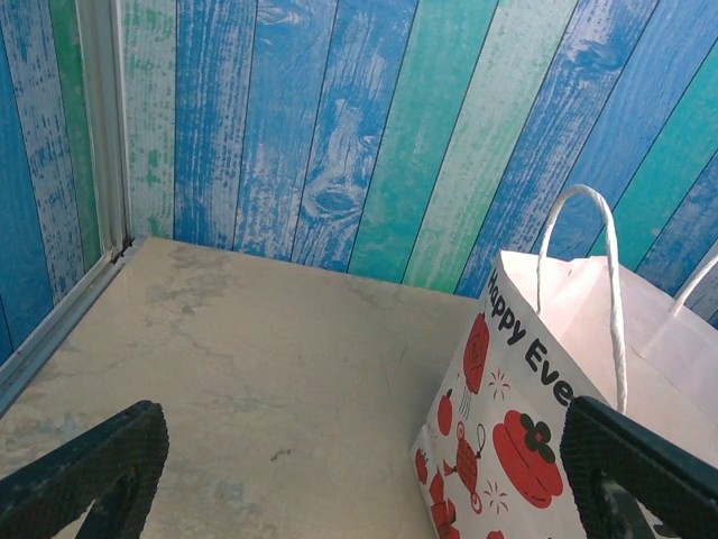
With x increasing rightward, is the step dx from the image centre to the thin white loop handle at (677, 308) positive?
A: yes B: no
A: yes

From the camera's view, which side of the gripper, left or right, is the same side the thin white loop handle is on?
A: left B: right
B: right

